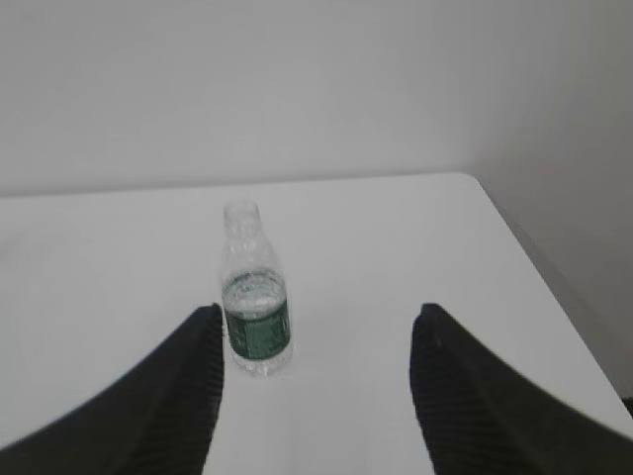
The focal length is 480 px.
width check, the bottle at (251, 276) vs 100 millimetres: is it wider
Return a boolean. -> false
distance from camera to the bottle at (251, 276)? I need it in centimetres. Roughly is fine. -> roughly 42 centimetres
